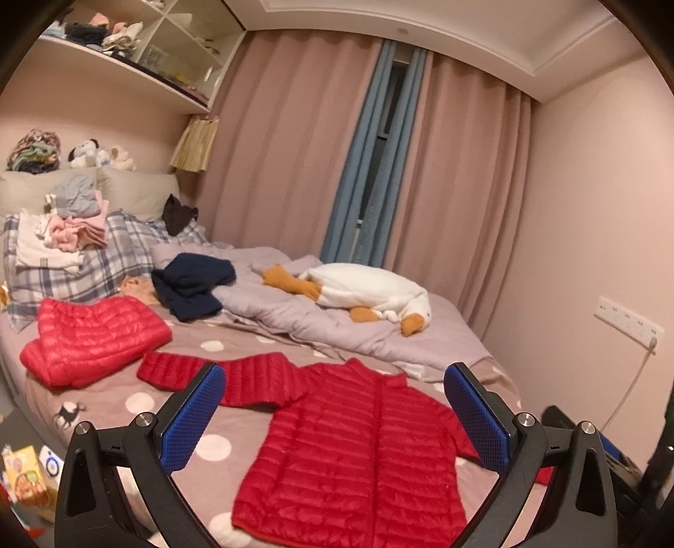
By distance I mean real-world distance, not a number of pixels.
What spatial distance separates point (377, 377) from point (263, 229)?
133.7 cm

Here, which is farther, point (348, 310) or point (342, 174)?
point (342, 174)

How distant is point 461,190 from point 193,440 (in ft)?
5.918

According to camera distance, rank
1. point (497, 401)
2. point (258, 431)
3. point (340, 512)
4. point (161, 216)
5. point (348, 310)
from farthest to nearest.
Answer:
point (161, 216)
point (348, 310)
point (258, 431)
point (340, 512)
point (497, 401)

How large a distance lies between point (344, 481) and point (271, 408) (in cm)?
25.5

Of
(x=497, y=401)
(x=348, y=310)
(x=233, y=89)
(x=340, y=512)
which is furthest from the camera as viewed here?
(x=233, y=89)

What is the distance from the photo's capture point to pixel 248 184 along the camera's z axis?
5.333 feet

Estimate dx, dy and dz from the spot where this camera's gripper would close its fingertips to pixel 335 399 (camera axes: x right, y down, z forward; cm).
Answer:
(-0.2, 22.9, 45.8)

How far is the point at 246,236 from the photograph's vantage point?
1.715 metres

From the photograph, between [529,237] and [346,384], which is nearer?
[346,384]

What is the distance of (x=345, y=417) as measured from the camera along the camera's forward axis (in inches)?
21.08

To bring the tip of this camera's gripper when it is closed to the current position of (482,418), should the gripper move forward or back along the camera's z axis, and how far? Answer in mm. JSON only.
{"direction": "back", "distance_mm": 53}

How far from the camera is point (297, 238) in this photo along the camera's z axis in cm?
169.6

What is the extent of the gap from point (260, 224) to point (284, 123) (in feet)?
2.420

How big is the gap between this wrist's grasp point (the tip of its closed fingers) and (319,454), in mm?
401

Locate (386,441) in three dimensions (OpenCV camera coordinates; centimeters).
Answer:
(10.7, 32.6, 48.7)

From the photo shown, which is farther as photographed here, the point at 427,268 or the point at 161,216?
the point at 427,268

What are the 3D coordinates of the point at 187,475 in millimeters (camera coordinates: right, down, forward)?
(-253, 315, 302)

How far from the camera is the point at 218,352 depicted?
2.267ft

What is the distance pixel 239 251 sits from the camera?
58.92 inches

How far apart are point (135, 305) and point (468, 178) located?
1.878m

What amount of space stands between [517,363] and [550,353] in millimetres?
286

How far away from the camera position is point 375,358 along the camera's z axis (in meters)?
0.859

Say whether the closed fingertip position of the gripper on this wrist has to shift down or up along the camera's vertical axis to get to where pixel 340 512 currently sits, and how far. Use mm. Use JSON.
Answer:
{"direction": "down", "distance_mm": 306}

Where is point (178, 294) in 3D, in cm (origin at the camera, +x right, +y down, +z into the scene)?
(-58.3, 1.5, 83.8)

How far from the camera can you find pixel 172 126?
1356 mm

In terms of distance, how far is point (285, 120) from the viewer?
1.492 meters
